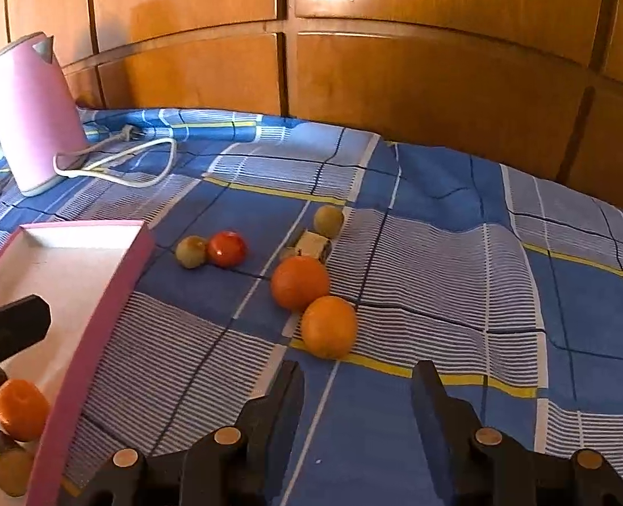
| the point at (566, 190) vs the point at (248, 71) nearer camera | The point at (566, 190). |
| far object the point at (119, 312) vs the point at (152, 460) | The point at (119, 312). |
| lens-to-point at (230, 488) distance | 6 cm. |
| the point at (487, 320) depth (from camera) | 22 cm. |
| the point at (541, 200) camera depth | 32 cm. |
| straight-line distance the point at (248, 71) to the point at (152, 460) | 48 cm. |
